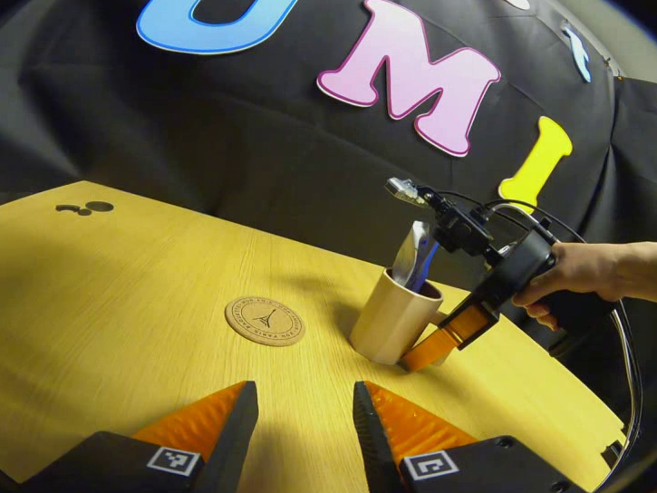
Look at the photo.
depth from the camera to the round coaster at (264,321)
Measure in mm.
293 millimeters
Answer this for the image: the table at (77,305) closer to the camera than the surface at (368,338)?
Yes
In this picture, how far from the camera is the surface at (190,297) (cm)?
28.0 centimeters
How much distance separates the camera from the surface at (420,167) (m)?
0.554 meters
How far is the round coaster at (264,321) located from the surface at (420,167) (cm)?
45.7 centimeters
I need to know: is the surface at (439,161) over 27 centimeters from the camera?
Yes
